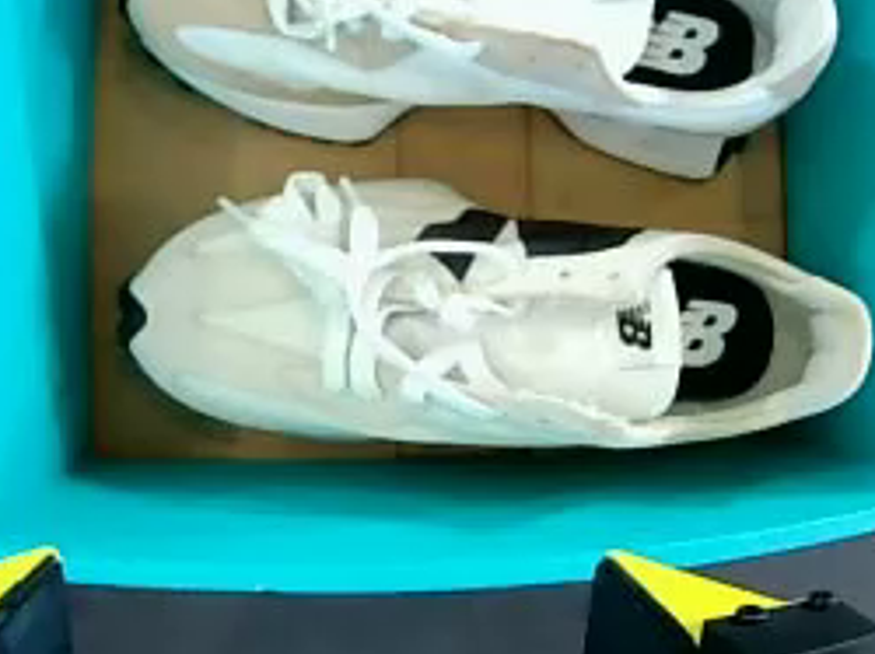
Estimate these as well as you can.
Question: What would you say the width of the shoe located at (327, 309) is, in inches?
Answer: 3.3 inches.

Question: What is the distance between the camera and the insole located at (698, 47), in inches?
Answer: 11.2 inches.

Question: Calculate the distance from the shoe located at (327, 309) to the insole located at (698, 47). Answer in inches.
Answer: 8.0 inches.

